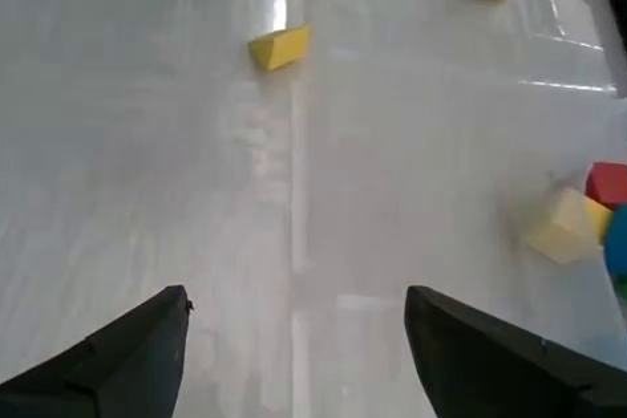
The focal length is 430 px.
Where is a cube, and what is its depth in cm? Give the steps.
Position in the image: (611, 181)
Opposite edges: (604, 163), (617, 206)
Size in pixels = √((617 - 604)² + (206 - 163)²) = 45 px
Real size ≈ 2.9 cm
Depth = focal length · real size / size in pixels = 430 · 2.9 / 45 = 27.7 cm
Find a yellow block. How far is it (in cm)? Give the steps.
Position in the image: (276, 48)
Opposite edges: (254, 57), (309, 37)
Size in pixels = √((309 - 254)² + (57 - 37)²) = 59 px
Real size ≈ 4.0 cm
Depth = focal length · real size / size in pixels = 430 · 4.0 / 59 = 29.2 cm
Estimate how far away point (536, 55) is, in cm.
35.1
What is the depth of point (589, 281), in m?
0.262
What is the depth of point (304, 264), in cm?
25.7
